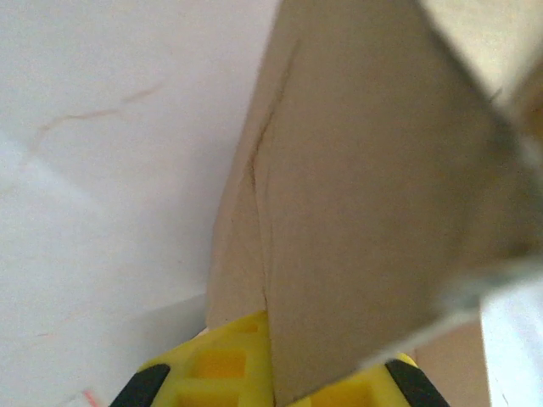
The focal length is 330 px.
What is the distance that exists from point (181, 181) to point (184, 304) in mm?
75

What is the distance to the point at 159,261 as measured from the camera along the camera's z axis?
19.8 cm

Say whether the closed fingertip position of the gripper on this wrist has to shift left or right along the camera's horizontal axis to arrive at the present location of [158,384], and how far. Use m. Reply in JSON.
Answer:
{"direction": "left", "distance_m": 0.021}

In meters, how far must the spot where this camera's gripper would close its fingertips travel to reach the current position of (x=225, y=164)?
0.14

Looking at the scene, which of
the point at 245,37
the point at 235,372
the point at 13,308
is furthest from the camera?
the point at 245,37

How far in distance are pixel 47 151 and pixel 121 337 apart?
112 mm

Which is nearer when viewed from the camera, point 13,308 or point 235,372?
point 235,372

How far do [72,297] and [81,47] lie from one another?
0.14 m

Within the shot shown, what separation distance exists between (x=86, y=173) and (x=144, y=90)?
0.196ft

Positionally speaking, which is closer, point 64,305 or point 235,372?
point 235,372

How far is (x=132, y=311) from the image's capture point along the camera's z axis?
0.19 m

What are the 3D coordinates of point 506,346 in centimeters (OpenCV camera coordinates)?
(20.1, 12.3, 28.2)

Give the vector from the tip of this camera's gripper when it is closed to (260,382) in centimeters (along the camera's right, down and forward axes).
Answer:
(-0.4, -0.4, -3.6)

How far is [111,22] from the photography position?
196mm

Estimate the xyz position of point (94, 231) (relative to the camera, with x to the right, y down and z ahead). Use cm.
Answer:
(-10.0, 1.6, 18.7)

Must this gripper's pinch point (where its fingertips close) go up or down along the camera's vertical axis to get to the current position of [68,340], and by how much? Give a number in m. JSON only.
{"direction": "down", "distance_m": 0.040}

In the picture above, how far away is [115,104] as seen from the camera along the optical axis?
0.638 feet

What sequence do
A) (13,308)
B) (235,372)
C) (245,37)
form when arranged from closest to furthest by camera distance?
(235,372) → (13,308) → (245,37)

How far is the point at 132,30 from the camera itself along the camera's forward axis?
0.655 feet

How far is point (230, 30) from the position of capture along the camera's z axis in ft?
0.72

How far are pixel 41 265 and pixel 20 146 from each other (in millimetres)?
66

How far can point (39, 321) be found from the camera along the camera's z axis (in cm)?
17.7

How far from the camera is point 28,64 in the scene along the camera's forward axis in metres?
0.18

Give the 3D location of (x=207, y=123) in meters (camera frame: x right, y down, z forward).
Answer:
(-0.041, -0.050, 0.211)

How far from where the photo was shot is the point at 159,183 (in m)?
0.20

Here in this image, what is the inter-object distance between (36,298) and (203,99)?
14.7 cm
